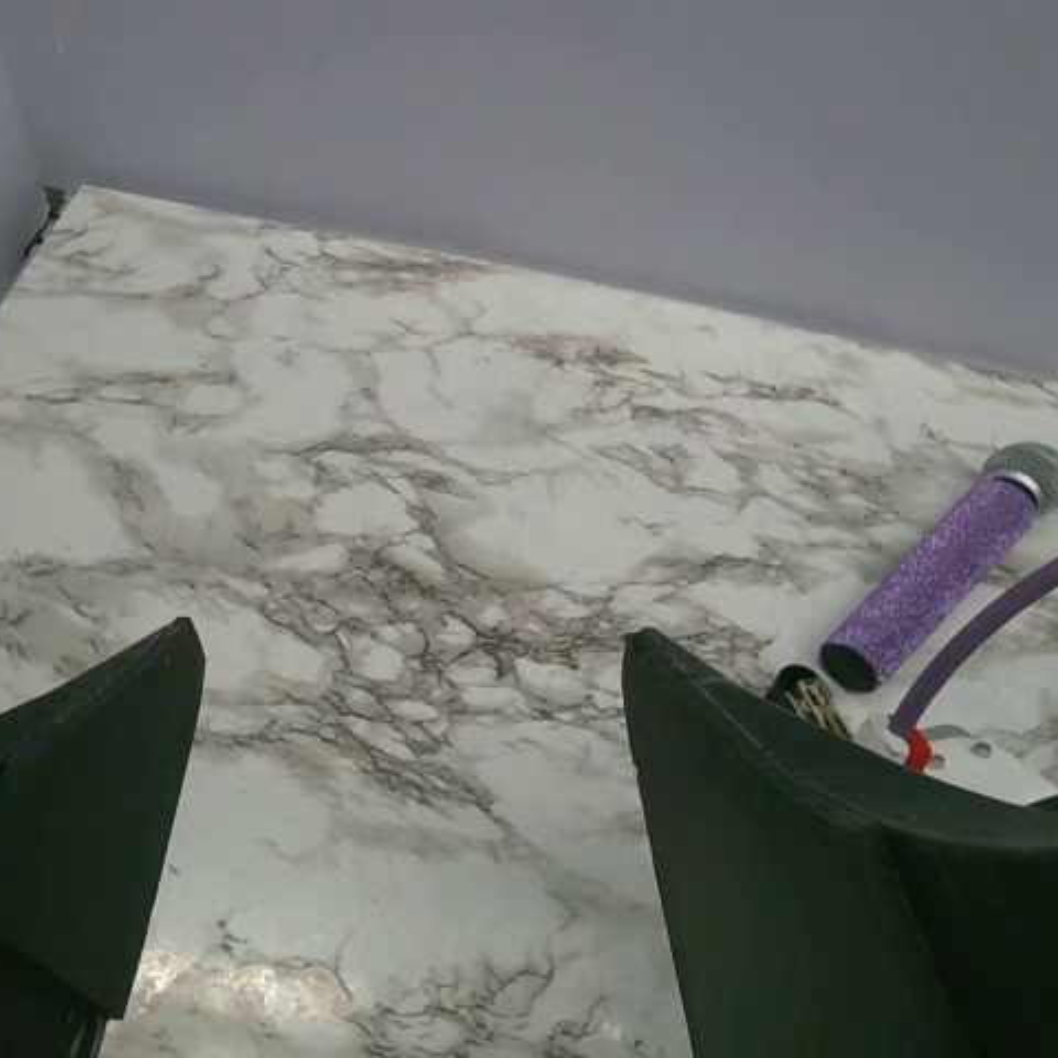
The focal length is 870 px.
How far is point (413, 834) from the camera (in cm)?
40.6
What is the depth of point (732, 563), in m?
0.523
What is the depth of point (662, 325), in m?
0.643
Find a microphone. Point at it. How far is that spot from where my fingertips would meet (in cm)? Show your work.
Where the fingertips would meet: at (409, 648), depth ≈ 14.9 cm
Microphone: at (1026, 479), depth ≈ 53.9 cm
Ahead = object depth - fingertip depth = 53.9 - 14.9 = 39.0 cm
Right of the fingertips ≈ 37.2 cm
Down from the fingertips ≈ -5.7 cm
Distance = √(ahead² + right² + down²) = √(39.0² + 37.2² + (-5.7)²) = 54.2 cm
